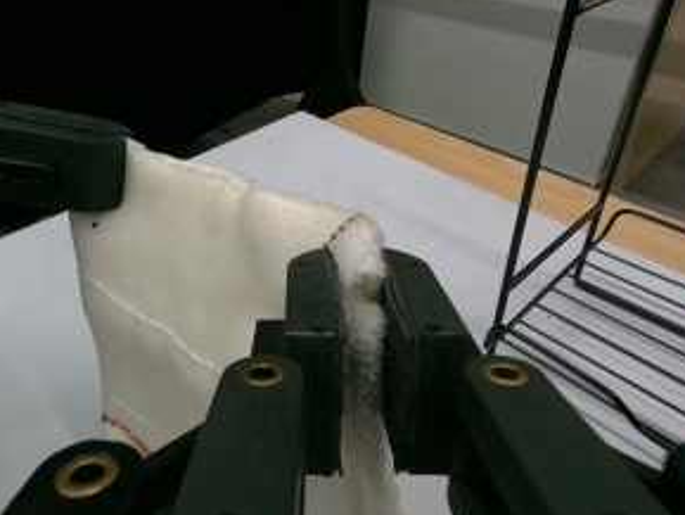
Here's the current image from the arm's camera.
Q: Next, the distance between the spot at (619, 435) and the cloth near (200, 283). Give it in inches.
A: Around 9 in, point to point.
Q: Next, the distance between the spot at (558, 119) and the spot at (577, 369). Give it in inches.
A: Around 51 in, point to point.
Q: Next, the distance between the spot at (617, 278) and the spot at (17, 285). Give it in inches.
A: Around 17 in, point to point.
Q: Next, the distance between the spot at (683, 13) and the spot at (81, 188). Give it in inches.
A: Around 56 in, point to point.
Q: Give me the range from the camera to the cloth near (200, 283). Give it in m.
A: 0.16 m or so.
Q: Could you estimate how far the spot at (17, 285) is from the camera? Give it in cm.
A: Its depth is about 36 cm.
